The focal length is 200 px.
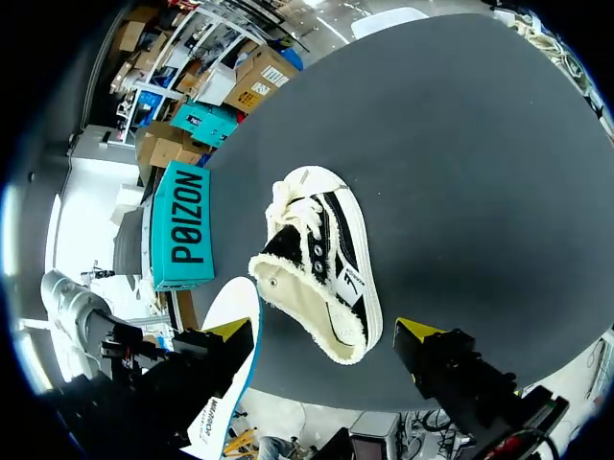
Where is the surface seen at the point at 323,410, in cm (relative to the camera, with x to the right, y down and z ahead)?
(2.9, 130.7, 118.2)

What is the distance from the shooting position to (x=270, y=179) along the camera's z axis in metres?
0.366

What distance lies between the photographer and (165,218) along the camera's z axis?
1.298ft

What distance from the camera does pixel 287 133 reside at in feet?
1.152

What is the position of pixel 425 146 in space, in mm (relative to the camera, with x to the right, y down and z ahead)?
(133, -124, 209)

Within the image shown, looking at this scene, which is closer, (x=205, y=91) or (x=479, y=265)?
(x=479, y=265)

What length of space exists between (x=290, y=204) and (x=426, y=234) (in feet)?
0.522

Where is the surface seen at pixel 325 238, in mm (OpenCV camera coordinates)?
(6, -6, 212)

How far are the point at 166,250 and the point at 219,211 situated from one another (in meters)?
0.175

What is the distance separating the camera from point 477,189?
17.3cm

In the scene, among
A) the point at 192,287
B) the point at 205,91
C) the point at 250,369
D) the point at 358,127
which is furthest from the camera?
the point at 205,91

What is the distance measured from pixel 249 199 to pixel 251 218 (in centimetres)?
4.2

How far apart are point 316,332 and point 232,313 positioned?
0.323 ft

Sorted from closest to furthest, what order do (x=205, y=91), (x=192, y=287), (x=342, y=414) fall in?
(x=192, y=287)
(x=205, y=91)
(x=342, y=414)

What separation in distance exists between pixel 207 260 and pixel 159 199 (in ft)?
1.080

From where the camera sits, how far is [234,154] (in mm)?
463

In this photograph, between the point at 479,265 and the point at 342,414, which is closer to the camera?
the point at 479,265

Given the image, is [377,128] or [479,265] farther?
[377,128]

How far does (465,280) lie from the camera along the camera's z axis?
0.586 ft

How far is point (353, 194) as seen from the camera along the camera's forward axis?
0.265 m

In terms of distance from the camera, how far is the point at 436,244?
0.202m

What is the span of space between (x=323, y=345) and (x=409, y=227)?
0.173m

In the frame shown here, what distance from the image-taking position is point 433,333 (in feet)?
0.238
